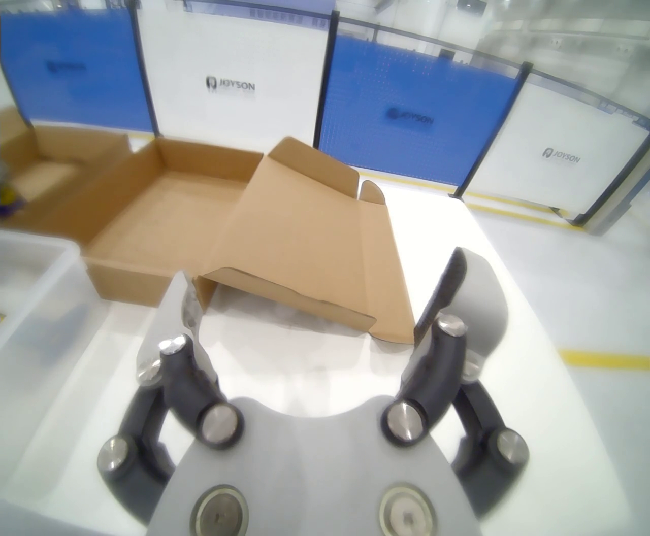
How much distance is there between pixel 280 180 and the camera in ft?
1.41

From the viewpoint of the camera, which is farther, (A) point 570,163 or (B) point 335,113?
(A) point 570,163

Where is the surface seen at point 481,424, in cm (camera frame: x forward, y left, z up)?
(7.2, -5.0, -5.1)

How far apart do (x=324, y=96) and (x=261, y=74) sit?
0.52m

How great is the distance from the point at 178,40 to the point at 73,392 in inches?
99.06

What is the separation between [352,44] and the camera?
1726mm

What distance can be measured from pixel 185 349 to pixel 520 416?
358 millimetres

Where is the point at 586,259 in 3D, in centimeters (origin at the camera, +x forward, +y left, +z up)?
(214.5, -254.1, -0.7)

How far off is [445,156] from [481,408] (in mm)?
2674

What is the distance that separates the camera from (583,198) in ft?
8.18

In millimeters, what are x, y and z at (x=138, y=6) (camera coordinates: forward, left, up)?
(1593, 1330, 1861)

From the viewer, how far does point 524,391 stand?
281 millimetres

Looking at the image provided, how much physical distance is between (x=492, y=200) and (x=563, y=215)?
1006mm

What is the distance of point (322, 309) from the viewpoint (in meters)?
0.26

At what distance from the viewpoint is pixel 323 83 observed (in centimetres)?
190.1

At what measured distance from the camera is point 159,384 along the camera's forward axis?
0.08 metres

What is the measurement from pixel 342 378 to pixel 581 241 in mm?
3449

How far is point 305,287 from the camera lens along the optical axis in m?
0.29

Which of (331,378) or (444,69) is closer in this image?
(331,378)

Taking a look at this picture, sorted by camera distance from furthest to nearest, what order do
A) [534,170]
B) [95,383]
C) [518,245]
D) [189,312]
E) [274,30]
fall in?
[534,170]
[518,245]
[274,30]
[95,383]
[189,312]

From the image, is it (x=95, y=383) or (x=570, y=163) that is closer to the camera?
(x=95, y=383)

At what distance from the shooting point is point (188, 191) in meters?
0.46

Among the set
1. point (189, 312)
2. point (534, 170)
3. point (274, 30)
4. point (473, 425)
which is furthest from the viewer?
point (534, 170)
